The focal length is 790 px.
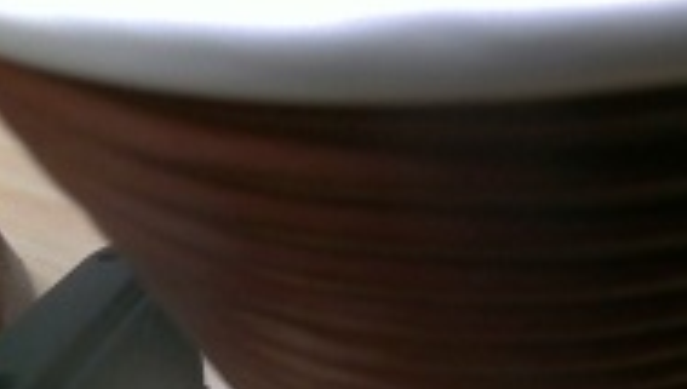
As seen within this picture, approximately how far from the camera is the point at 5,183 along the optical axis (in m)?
0.20

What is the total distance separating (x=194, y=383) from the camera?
0.09 metres

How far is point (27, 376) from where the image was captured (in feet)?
0.21

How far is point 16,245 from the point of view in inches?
7.35

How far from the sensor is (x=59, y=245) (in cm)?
18.3

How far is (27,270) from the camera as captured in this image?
6.87 inches

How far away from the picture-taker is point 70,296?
0.08 m
